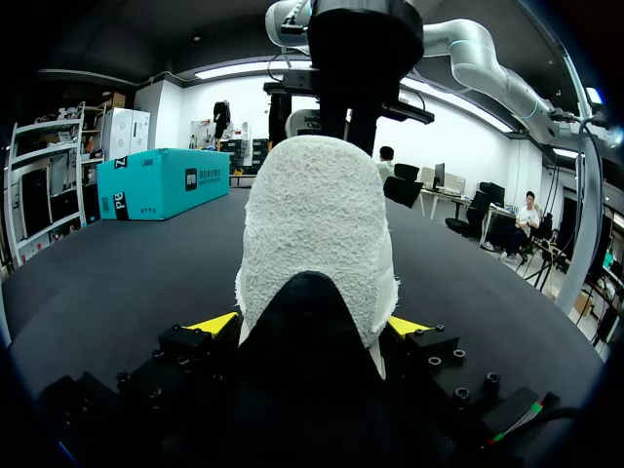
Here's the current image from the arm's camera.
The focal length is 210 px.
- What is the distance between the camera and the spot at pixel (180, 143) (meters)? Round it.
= 2.9
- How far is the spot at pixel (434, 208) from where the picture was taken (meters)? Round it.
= 2.8
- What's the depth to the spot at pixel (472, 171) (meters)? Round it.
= 2.9
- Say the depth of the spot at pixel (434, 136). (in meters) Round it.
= 2.8
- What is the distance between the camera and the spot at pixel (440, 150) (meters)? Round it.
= 2.8
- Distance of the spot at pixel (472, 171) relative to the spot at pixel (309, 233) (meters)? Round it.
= 4.5
